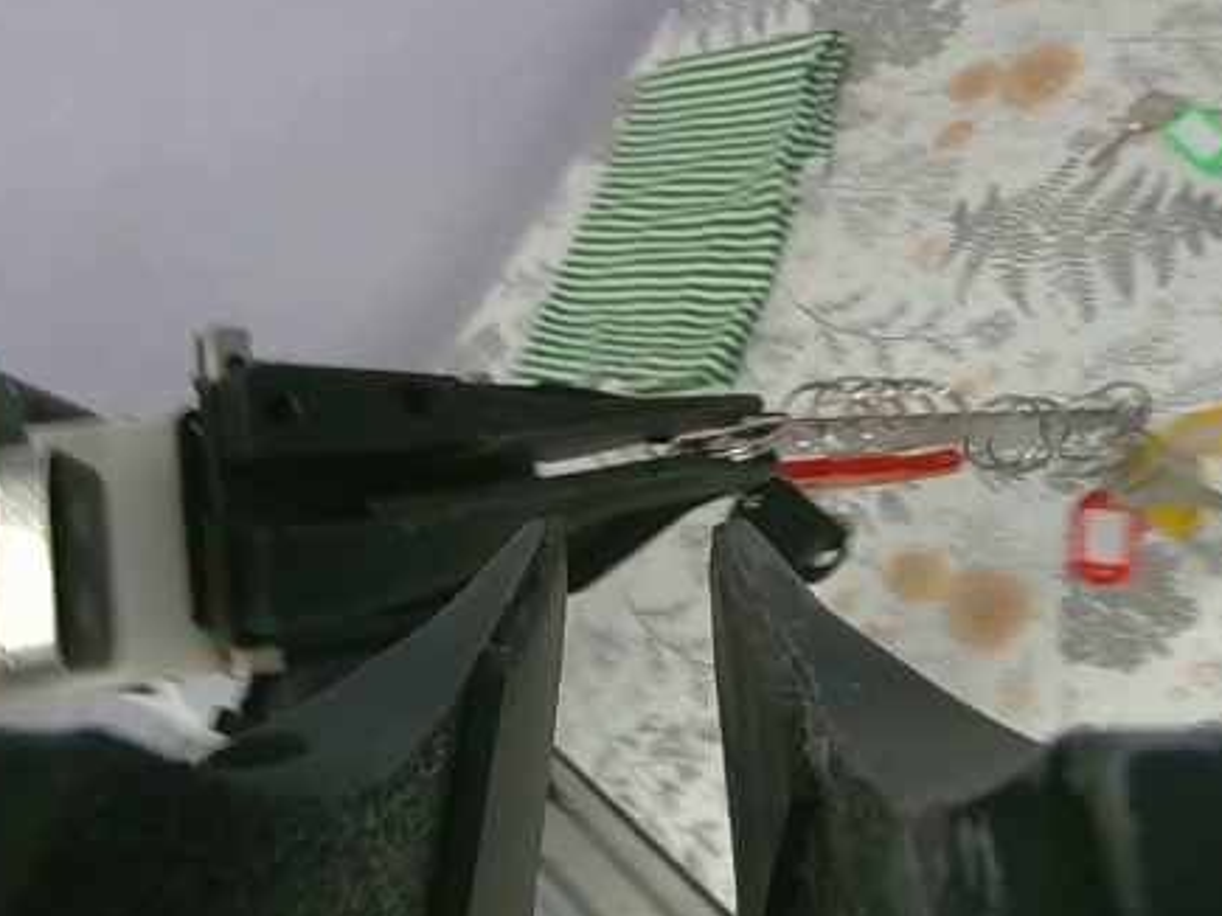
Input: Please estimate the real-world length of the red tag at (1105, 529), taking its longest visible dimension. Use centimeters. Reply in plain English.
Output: 4.2 cm end to end.
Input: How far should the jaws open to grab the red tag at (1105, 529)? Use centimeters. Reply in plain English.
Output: Around 3.0 cm, I'd say.
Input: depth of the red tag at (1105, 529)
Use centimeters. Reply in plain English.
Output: It's roughly 48.2 cm from the lens.
